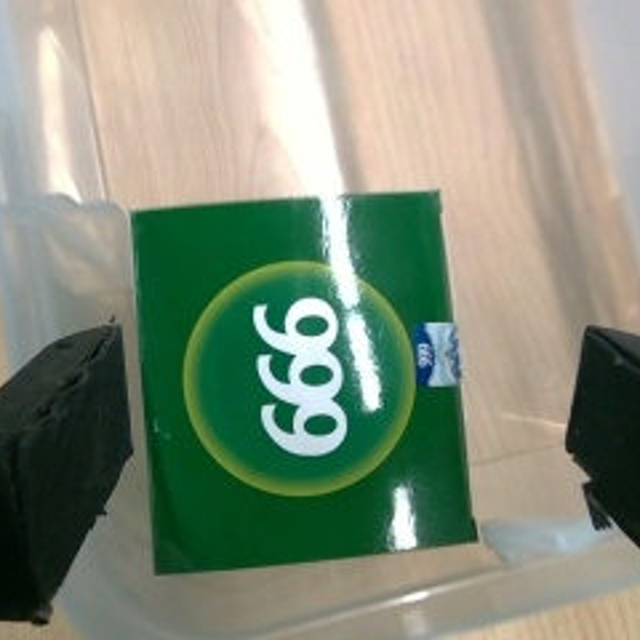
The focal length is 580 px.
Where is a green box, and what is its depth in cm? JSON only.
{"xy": [305, 420], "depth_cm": 13.0}
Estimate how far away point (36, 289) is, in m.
0.210
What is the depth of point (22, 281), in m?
0.210
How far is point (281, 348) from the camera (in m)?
0.131
